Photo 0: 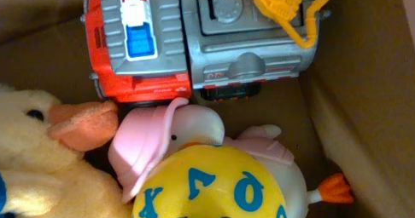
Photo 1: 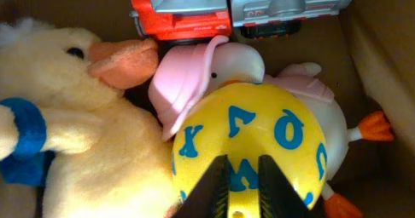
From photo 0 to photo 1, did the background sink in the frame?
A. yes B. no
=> B
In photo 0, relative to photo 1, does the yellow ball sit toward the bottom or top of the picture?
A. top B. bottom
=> B
